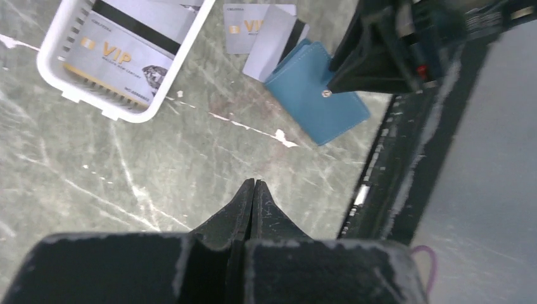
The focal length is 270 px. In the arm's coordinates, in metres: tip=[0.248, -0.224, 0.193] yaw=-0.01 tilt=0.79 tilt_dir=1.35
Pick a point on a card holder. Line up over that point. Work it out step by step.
Card holder: pixel (327, 113)
Going straight down, the gripper lands at: (230, 150)
Offset right in the picture ~ 0.109 m
Offset up in the picture ~ 0.044 m
Picture right, in the arm's axes = (cos(yaw), sin(yaw)) = (cos(-0.01), sin(-0.01)) = (1.000, -0.010)
Picture up, in the arm's axes = (-sin(yaw), cos(yaw)) = (0.010, 1.000)
Move = offset right * picture right + offset up * picture up = 0.109 * (1.000, -0.010) + 0.044 * (0.010, 1.000) = (0.109, 0.043) m
Target = tip + move = (0.248, -0.224) + (0.109, 0.043) = (0.357, -0.181) m
Distance to move = sqrt(0.109**2 + 0.043**2) = 0.117 m
Lined up before moving (within 0.02 m)? 0.117 >= 0.02, so no
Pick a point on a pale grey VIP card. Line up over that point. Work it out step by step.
Pale grey VIP card: pixel (282, 31)
Going straight down, the gripper lands at: (230, 150)
Offset right in the picture ~ 0.061 m
Offset up in the picture ~ 0.140 m
Picture right, in the arm's axes = (cos(yaw), sin(yaw)) = (cos(-0.01), sin(-0.01)) = (1.000, -0.010)
Picture up, in the arm's axes = (-sin(yaw), cos(yaw)) = (0.010, 1.000)
Move = offset right * picture right + offset up * picture up = 0.061 * (1.000, -0.010) + 0.140 * (0.010, 1.000) = (0.062, 0.139) m
Target = tip + move = (0.248, -0.224) + (0.062, 0.139) = (0.310, -0.085) m
Distance to move = sqrt(0.062**2 + 0.139**2) = 0.152 m
Lined up before moving (within 0.02 m)? 0.152 >= 0.02, so no
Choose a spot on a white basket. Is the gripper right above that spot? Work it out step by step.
White basket: pixel (79, 88)
Going straight down, the gripper lands at: (230, 150)
Offset right in the picture ~ -0.143 m
Offset up in the picture ~ 0.063 m
Picture right, in the arm's axes = (cos(yaw), sin(yaw)) = (cos(-0.01), sin(-0.01)) = (1.000, -0.010)
Picture up, in the arm's axes = (-sin(yaw), cos(yaw)) = (0.010, 1.000)
Move = offset right * picture right + offset up * picture up = -0.143 * (1.000, -0.010) + 0.063 * (0.010, 1.000) = (-0.142, 0.064) m
Target = tip + move = (0.248, -0.224) + (-0.142, 0.064) = (0.106, -0.160) m
Distance to move = sqrt((-0.142)**2 + 0.064**2) = 0.156 m
Lined up (within 0.02 m)? 0.156 >= 0.02, so no
